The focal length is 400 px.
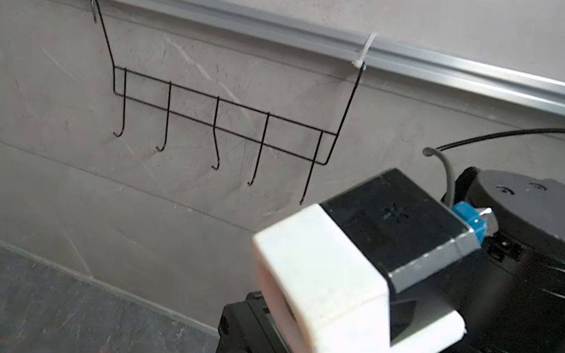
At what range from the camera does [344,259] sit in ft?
0.320

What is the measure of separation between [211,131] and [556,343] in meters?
0.498

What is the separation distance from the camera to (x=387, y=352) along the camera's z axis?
0.340 feet

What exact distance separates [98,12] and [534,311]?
0.596 meters

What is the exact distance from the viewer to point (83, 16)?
1.864 feet

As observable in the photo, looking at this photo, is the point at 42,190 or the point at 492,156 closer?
the point at 492,156

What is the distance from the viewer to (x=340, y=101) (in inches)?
22.04

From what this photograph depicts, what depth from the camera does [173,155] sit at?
0.627 m

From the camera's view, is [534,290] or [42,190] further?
[42,190]

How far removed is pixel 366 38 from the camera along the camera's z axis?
50.8 centimetres

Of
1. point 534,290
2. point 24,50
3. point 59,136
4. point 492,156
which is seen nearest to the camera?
point 534,290

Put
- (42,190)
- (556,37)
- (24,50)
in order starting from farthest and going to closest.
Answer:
(42,190), (24,50), (556,37)

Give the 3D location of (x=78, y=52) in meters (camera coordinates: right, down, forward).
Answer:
(-0.317, -0.179, 0.589)

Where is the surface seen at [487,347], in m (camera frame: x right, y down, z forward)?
(0.078, 0.063, 0.172)

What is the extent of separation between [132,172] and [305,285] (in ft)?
2.027

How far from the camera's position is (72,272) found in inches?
29.89

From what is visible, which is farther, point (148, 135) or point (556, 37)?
point (148, 135)

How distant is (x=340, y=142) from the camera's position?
58.1 cm

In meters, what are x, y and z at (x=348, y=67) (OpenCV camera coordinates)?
(0.076, -0.126, 0.542)

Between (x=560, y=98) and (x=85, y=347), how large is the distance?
68.9cm

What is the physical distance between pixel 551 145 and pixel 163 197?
527 mm

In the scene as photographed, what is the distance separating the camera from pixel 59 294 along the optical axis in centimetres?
64.0

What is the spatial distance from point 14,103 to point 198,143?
13.59 inches
